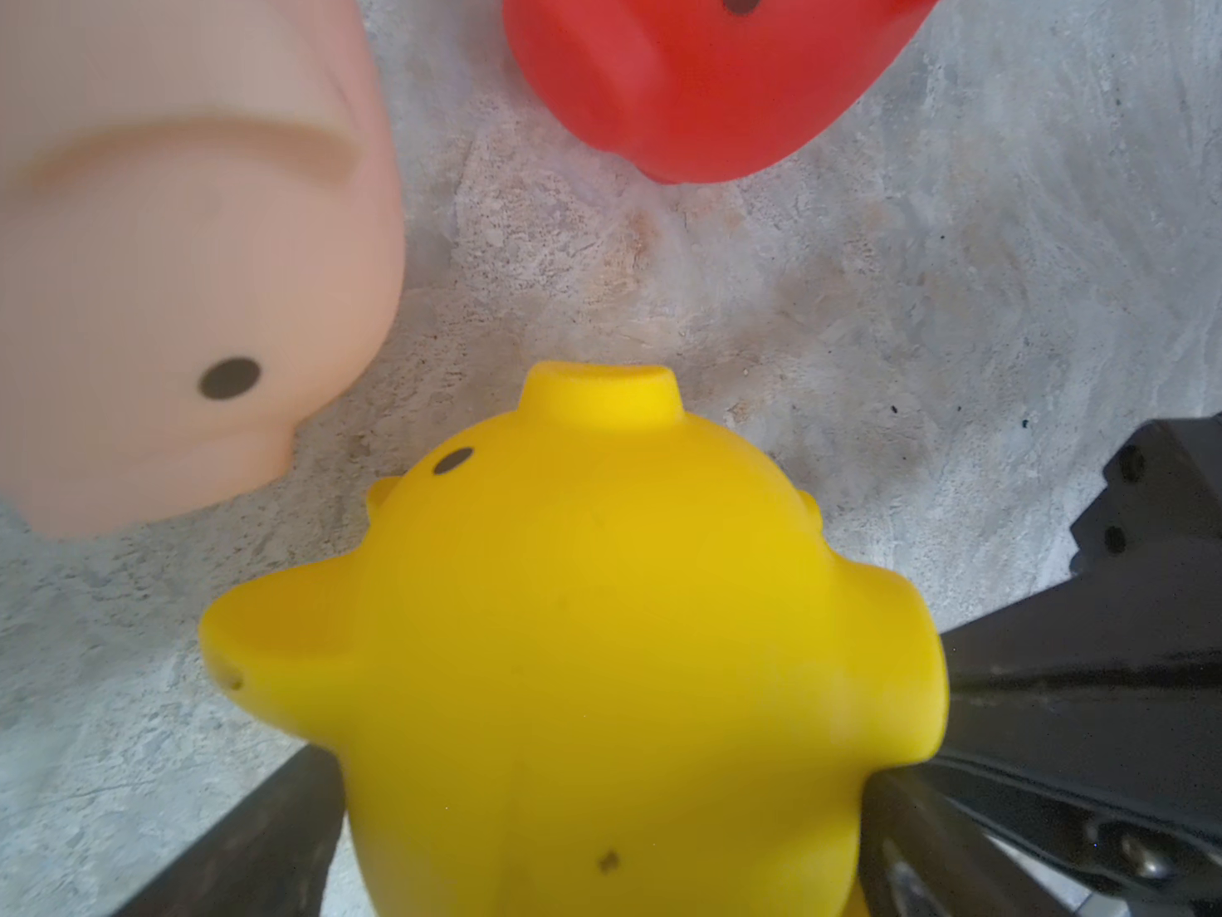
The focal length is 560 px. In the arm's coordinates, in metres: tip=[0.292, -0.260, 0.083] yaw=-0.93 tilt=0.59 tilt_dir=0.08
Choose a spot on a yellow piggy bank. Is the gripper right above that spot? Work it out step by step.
Yellow piggy bank: pixel (608, 690)
Spot straight below the gripper: (593, 759)
Gap right in the image ≈ -0.007 m (measured parallel to the ground, though from here the point appears right of the landing spot)
Gap up in the image ≈ 0.021 m
Image right, in the arm's axes = (cos(yaw), sin(yaw)) = (cos(-0.93), sin(-0.93)) = (0.598, -0.802)
Image up, in the arm's axes = (-sin(yaw), cos(yaw)) = (0.802, 0.598)
Move = gap right × image right + gap up × image up = -0.007 × (0.598, -0.802) + 0.021 × (0.802, 0.598) = (0.013, 0.018) m
Goal = tip + move = (0.292, -0.260) + (0.013, 0.018) = (0.305, -0.242) m
Length of the move = √(0.013² + 0.018²) = 0.022 m
Lined up (within 0.02 m)? 0.022 ≥ 0.02, so no
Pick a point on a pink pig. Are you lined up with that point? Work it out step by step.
Pink pig: pixel (110, 188)
Spot straight below the gripper: (593, 759)
Gap right in the image ≈ -0.060 m
Gap up in the image ≈ 0.076 m
Image right, in the arm's axes = (cos(yaw), sin(yaw)) = (cos(-0.93), sin(-0.93)) = (0.598, -0.802)
Image up, in the arm's axes = (-sin(yaw), cos(yaw)) = (0.802, 0.598)
Move = gap right × image right + gap up × image up = -0.060 × (0.598, -0.802) + 0.076 × (0.802, 0.598) = (0.025, 0.094) m
Goal = tip + move = (0.292, -0.260) + (0.025, 0.094) = (0.317, -0.166) m
Length of the move = √(0.025² + 0.094²) = 0.097 m
Lined up (within 0.02 m)? 0.097 ≥ 0.02, so no
